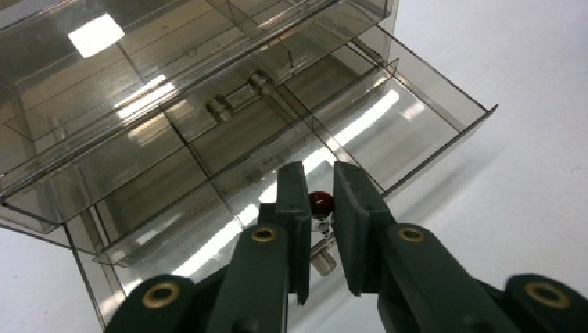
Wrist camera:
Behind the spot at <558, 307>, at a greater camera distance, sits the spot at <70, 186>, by 3.3 inches.
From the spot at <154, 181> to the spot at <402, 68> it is 8.0 inches.
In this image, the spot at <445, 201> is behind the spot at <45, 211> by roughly 2.7 inches.
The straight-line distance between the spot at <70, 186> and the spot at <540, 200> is 10.7 inches.
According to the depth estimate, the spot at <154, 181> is 9.4 inches from the camera.
